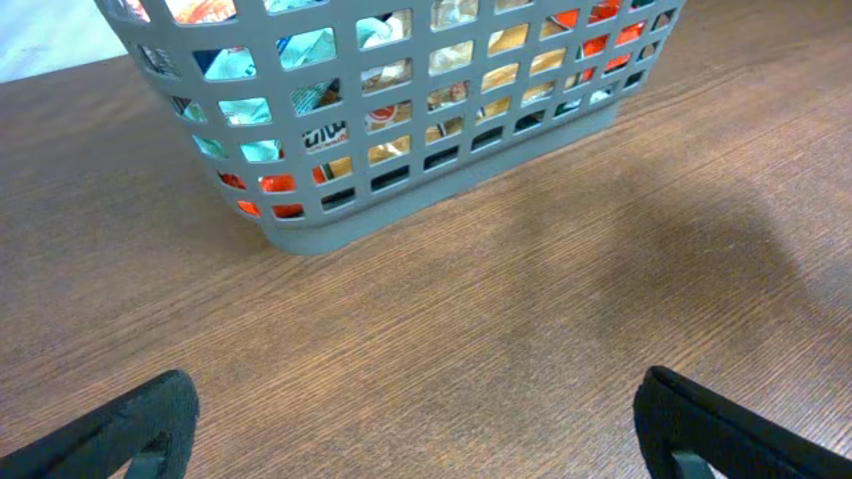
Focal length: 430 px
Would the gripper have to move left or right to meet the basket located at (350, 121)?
left

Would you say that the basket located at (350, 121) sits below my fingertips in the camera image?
no

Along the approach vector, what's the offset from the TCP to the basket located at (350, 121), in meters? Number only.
0.15

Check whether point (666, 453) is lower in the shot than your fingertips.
yes

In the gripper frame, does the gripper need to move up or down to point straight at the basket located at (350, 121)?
up

